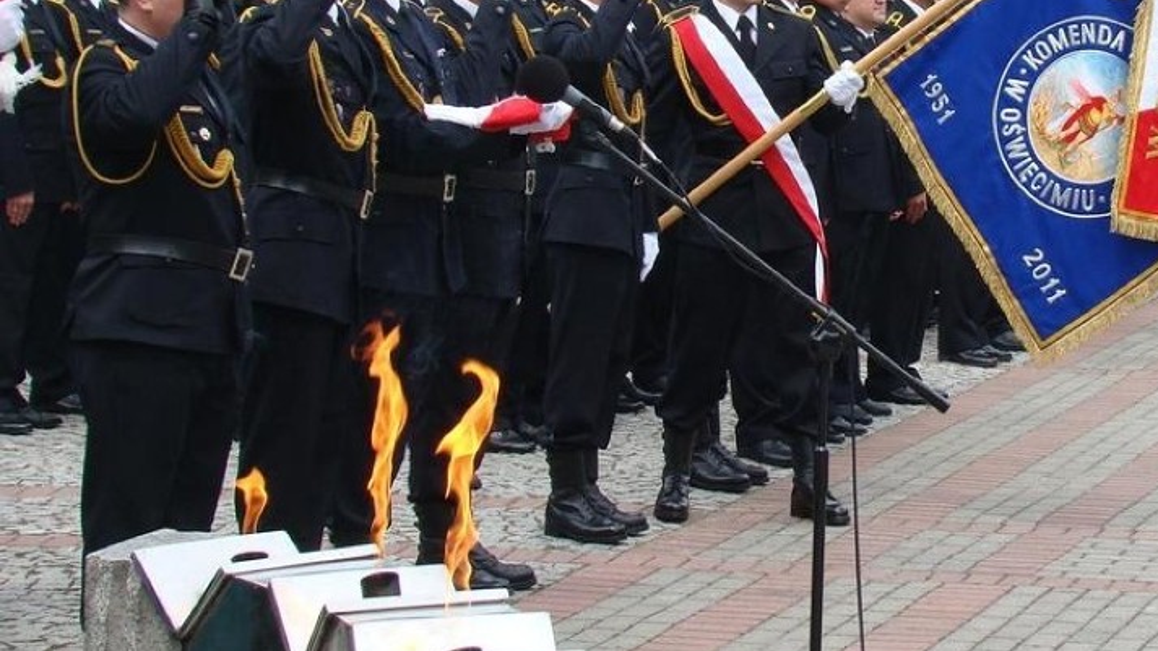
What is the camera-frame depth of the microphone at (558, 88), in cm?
616.4
